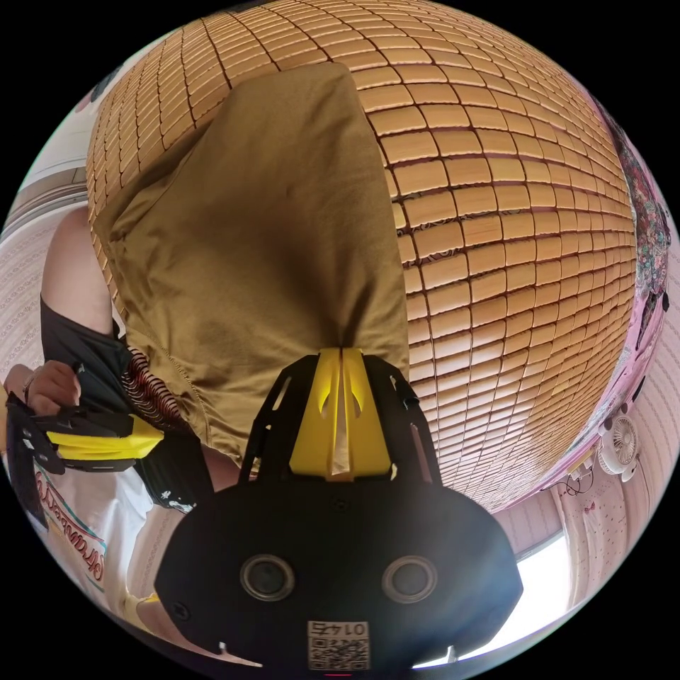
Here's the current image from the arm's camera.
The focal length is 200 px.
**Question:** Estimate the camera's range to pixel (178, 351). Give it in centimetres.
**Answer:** 17.2 centimetres

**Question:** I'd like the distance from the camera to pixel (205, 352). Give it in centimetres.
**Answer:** 17.0 centimetres

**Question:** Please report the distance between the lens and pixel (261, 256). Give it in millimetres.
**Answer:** 128 millimetres

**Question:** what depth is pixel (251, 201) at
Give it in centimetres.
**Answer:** 10.7 centimetres

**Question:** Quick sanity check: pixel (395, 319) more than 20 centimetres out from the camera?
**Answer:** no

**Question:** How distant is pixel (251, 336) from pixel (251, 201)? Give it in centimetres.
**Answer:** 10.6 centimetres

